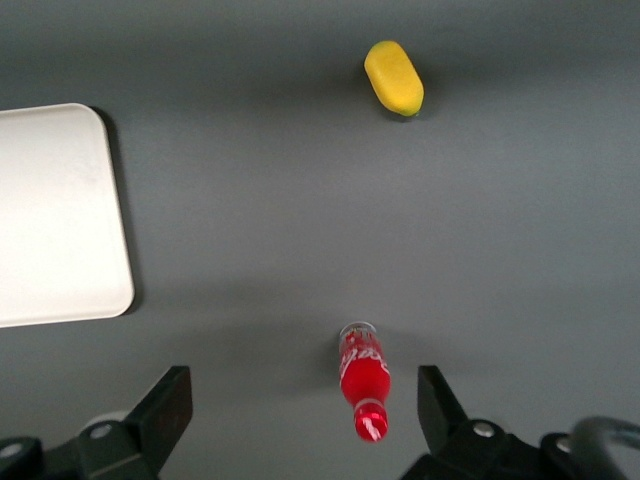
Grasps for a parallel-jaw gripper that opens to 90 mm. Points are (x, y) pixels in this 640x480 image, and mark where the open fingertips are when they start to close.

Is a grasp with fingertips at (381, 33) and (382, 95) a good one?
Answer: No

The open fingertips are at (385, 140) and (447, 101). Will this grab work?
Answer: No

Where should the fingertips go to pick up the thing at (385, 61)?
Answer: [[361, 105], [421, 60]]

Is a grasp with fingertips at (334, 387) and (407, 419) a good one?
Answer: Yes

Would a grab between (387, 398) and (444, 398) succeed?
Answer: No

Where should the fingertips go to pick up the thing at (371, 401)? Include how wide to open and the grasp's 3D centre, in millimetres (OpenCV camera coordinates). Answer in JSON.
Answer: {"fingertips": [[333, 395], [406, 410]], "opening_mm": 66, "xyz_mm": [40, 143, 338]}

